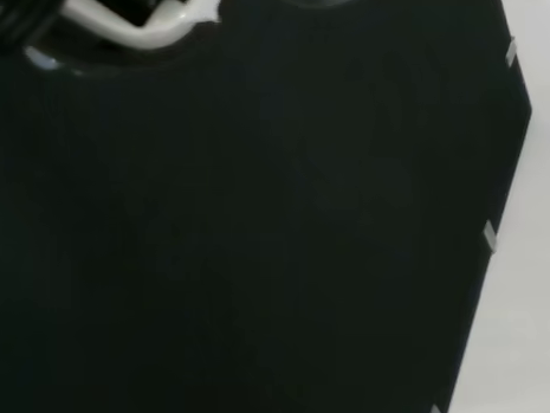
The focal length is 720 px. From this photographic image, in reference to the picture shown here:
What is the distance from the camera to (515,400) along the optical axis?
2.612 feet

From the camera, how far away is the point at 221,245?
0.495 meters

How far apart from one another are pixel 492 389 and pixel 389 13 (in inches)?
16.83

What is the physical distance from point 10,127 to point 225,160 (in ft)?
0.558

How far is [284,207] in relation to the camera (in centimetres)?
55.9

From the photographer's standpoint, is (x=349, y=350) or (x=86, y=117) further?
(x=349, y=350)

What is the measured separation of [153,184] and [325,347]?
243mm

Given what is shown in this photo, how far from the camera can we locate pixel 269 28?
0.546m

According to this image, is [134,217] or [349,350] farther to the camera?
[349,350]

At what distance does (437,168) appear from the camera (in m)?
0.807

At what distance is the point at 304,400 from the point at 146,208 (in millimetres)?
233

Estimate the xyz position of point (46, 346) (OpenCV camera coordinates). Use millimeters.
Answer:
(-119, 73, 376)

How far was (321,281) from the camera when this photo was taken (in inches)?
23.70

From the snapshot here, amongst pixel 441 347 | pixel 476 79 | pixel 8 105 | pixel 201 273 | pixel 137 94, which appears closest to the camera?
pixel 8 105

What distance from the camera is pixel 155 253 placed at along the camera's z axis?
443 millimetres

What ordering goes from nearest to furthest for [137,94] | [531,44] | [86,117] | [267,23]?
[86,117]
[137,94]
[267,23]
[531,44]

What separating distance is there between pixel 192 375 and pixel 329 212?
205 millimetres

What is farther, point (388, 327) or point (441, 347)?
point (441, 347)

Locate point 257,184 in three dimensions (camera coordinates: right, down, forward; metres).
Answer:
(-0.013, -0.017, 0.531)

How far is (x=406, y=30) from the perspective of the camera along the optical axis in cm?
74.4

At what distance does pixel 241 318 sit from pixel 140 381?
0.337 feet

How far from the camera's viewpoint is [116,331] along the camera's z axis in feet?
1.366

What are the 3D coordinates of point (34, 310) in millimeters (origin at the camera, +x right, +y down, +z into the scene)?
(-124, 54, 371)
